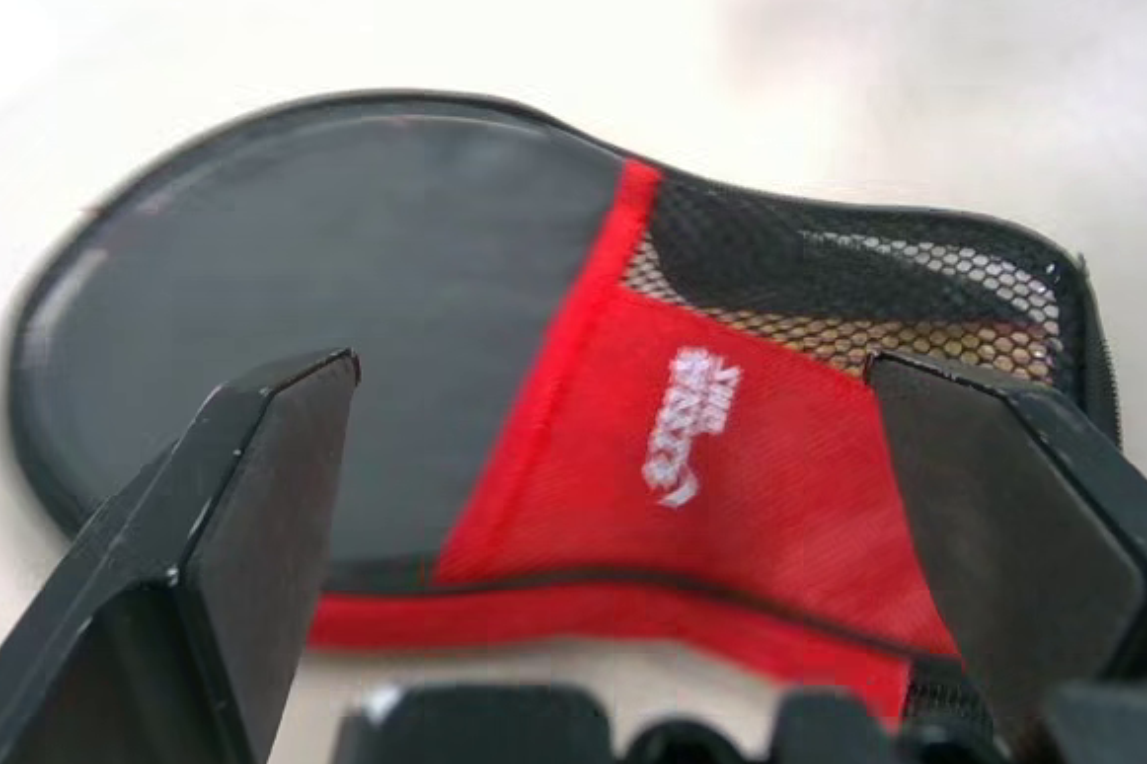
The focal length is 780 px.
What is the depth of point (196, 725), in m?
0.063
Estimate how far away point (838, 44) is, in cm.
29.4
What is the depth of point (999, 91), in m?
0.266
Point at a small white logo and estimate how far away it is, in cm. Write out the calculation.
Location: (684, 417)
Edge pixels: (656, 419), (714, 435)
Size in the image = √((714 - 656)² + (435 - 419)²) = 60 px
Physical size ≈ 1.3 cm
Distance = focal length × physical size / size in the image = 780 × 1.3 / 60 = 16.9 cm
